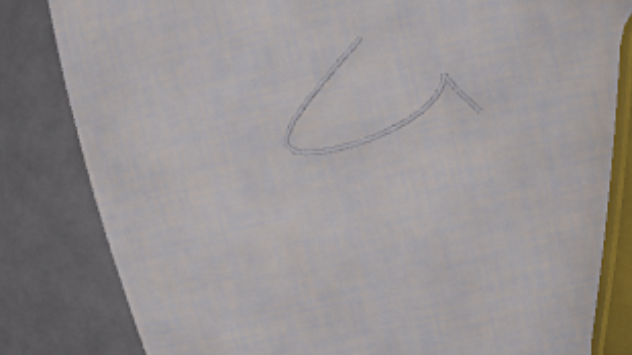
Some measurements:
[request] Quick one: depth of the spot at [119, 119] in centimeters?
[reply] 43.8
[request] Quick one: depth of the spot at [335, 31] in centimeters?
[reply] 41.1
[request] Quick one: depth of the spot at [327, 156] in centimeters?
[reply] 42.3
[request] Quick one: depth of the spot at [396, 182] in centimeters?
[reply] 41.9
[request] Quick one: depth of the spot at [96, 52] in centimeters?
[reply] 43.4
